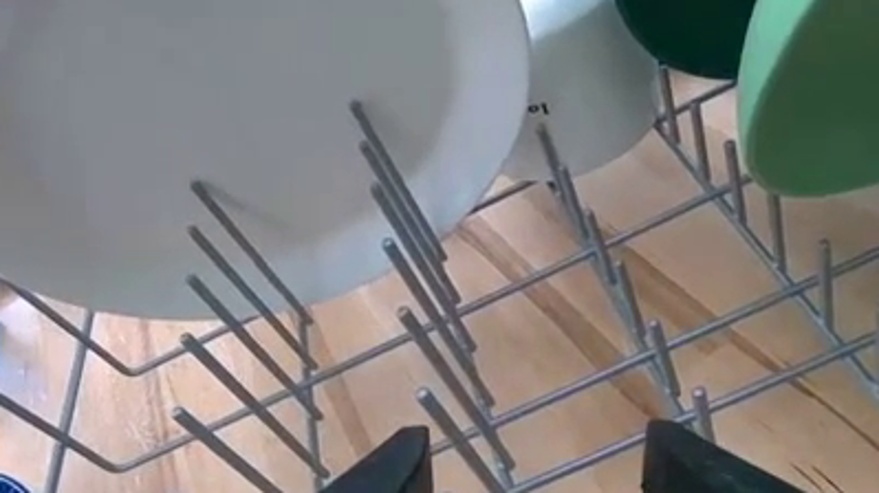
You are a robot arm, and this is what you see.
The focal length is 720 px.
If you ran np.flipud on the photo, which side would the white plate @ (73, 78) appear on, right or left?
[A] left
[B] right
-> [A] left
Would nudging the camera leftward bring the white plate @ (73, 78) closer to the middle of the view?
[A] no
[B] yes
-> [B] yes
